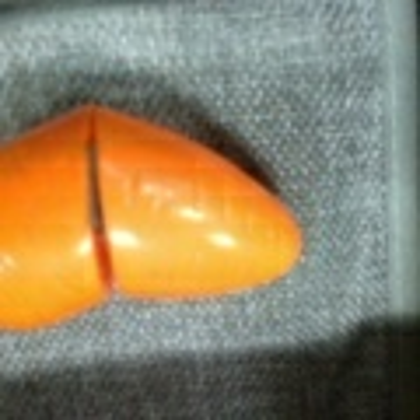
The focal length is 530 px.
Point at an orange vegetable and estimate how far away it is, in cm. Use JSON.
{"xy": [61, 180], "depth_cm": 8.6}
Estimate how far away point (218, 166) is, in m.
0.099
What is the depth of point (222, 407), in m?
0.135
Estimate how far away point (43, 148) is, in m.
0.088
